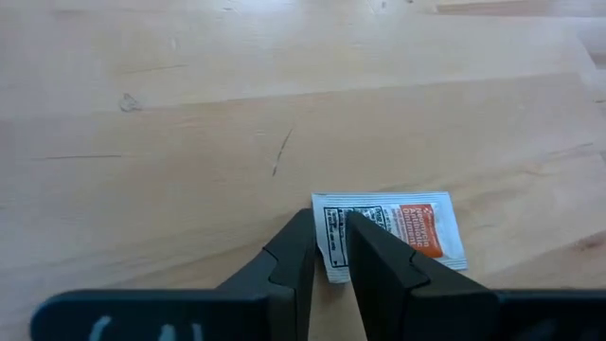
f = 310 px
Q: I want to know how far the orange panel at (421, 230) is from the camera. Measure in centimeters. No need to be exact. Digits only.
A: 11
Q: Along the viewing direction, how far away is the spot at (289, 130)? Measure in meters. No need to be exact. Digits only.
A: 0.11
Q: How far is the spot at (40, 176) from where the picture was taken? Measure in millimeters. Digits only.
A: 85
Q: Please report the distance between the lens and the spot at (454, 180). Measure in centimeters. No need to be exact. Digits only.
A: 12
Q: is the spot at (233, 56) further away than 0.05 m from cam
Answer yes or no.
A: Yes.
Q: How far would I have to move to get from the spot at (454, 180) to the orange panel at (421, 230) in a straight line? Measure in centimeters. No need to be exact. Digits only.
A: 3
